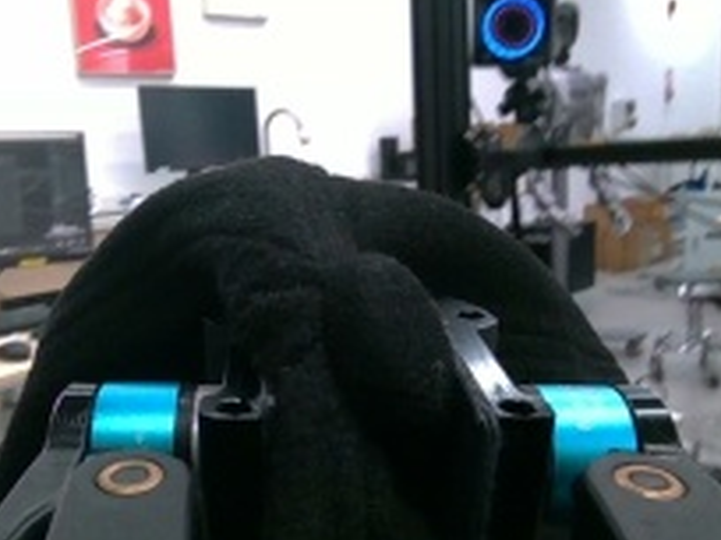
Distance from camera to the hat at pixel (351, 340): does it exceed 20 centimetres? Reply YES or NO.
NO
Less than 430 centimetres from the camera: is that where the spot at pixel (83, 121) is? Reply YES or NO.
YES
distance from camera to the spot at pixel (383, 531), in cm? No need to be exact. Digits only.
8
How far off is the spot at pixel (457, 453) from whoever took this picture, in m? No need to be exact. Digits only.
0.08
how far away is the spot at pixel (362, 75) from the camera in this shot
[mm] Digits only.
4122
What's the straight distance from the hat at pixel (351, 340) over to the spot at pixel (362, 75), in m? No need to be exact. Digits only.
4.16
